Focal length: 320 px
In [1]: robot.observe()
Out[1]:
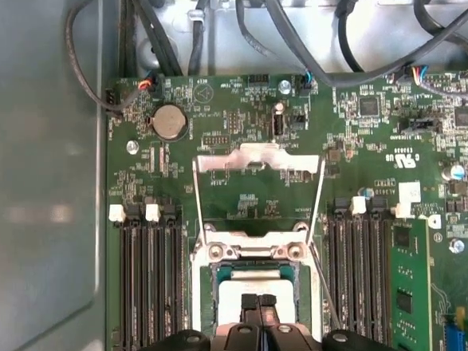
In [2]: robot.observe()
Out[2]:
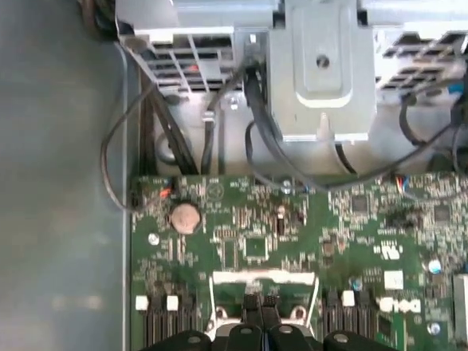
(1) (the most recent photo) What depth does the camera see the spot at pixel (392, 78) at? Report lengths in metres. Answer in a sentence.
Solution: Its depth is about 0.212 meters.
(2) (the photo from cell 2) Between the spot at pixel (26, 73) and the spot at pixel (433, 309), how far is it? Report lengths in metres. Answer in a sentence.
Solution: I get 0.272 meters.
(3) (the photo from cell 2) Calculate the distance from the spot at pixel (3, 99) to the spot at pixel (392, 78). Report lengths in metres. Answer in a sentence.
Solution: That's roughly 0.216 meters.
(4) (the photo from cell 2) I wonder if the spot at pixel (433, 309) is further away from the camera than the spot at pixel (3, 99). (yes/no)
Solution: Yes
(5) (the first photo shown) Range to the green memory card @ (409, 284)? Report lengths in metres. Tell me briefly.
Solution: 0.162 meters.
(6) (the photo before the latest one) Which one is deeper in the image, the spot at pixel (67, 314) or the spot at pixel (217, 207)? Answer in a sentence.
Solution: The spot at pixel (217, 207) is deeper.
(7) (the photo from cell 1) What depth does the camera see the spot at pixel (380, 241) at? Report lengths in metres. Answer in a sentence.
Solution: It's 0.181 meters away.
